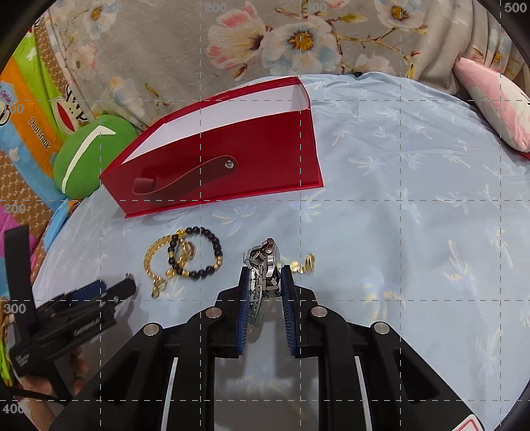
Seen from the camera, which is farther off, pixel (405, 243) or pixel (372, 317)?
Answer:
pixel (405, 243)
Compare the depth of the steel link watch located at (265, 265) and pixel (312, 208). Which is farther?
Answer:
pixel (312, 208)
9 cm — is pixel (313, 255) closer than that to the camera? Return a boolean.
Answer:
false
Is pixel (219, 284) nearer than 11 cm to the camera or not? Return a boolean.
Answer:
false
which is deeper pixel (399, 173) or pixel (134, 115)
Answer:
pixel (134, 115)
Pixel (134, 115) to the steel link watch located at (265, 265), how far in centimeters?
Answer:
75.9 cm
